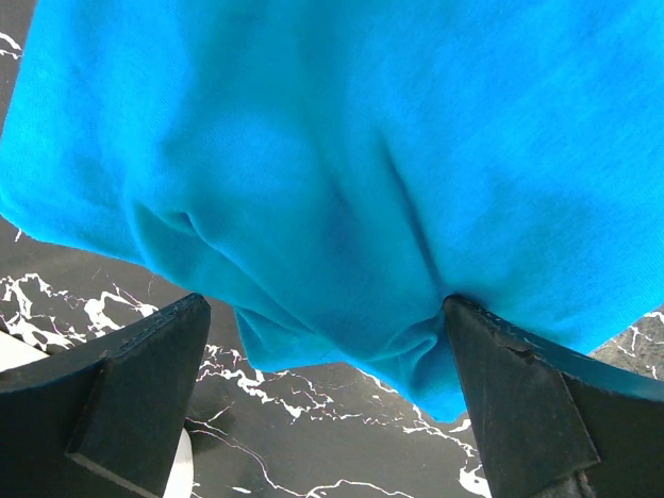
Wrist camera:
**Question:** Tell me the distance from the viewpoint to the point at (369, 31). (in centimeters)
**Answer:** Somewhere near 10.3 cm.

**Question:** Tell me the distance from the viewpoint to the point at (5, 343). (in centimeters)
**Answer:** Somewhere near 21.8 cm.

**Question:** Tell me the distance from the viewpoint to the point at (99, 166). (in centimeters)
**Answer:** Somewhere near 12.6 cm.

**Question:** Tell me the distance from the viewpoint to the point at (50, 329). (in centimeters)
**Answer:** Somewhere near 21.3 cm.

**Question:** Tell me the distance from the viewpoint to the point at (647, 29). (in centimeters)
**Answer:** Somewhere near 9.3 cm.

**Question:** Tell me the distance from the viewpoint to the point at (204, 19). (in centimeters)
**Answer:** Somewhere near 10.7 cm.

